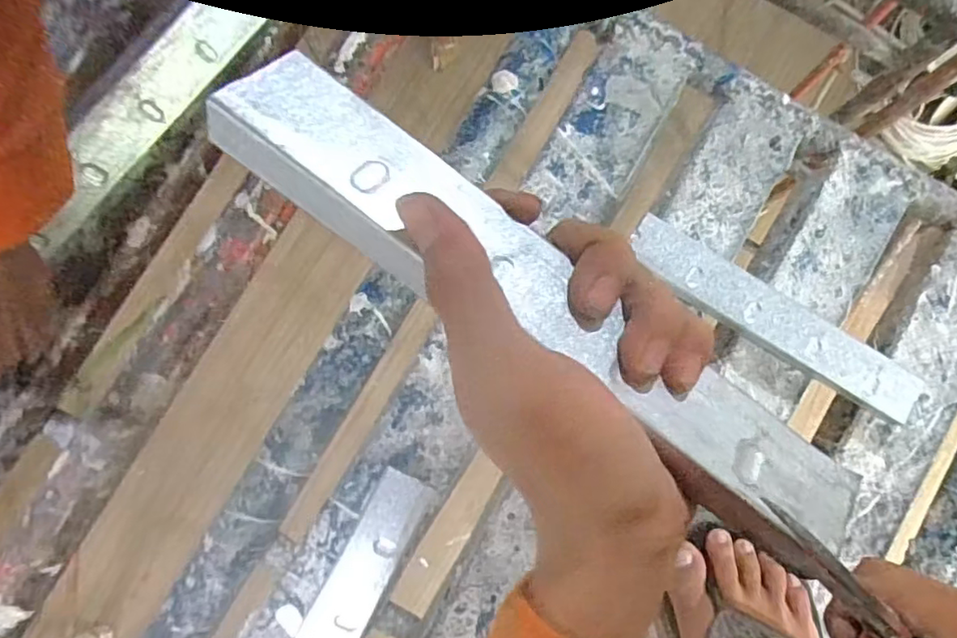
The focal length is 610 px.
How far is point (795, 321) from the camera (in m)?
0.439
